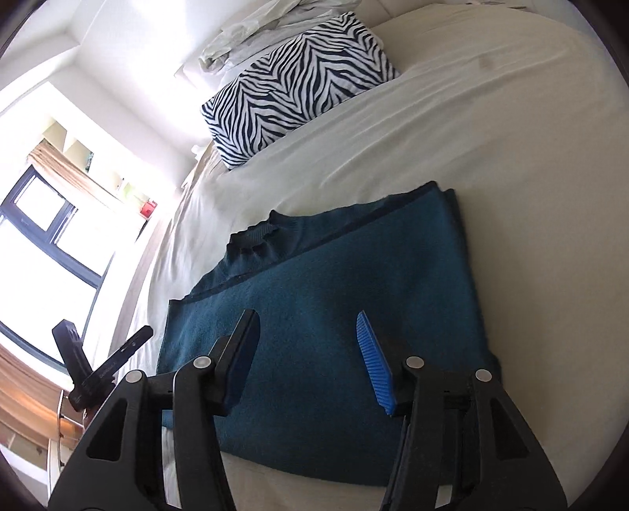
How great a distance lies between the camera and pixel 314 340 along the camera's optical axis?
0.209 metres

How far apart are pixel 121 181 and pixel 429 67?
273.1 cm

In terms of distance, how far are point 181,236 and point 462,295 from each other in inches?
30.04

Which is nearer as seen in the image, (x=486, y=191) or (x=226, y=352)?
(x=226, y=352)

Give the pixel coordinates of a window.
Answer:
[47,244]

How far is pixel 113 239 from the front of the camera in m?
2.035

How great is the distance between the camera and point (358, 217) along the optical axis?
262mm

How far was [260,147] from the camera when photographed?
2.207ft

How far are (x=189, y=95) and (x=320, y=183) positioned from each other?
184.5 centimetres

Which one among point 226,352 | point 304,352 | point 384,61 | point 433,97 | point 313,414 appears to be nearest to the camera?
point 226,352

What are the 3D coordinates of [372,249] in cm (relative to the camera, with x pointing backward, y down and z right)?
(-22.7, -0.4, 6.1)

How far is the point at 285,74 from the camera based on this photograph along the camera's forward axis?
525mm

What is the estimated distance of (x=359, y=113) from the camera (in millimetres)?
419

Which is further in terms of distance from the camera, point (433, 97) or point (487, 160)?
point (433, 97)

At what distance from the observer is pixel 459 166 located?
0.217m

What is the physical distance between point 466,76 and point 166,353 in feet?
2.467

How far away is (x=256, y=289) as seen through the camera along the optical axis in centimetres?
29.9

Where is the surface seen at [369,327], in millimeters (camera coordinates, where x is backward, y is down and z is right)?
(-101, 32, 27)
